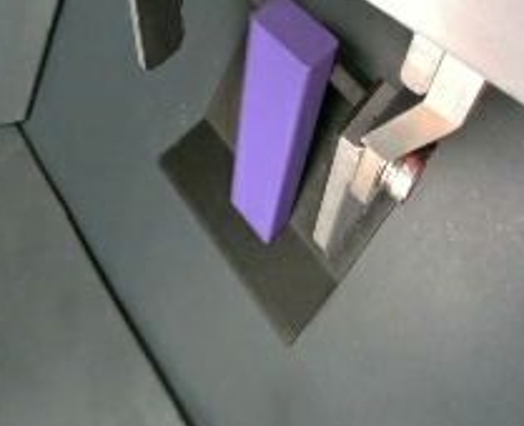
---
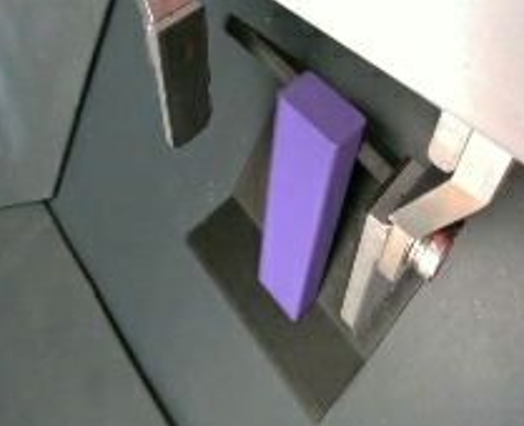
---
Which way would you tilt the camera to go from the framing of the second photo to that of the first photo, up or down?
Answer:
down
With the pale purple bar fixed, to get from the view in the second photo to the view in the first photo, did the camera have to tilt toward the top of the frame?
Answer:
no
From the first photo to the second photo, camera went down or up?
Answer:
up
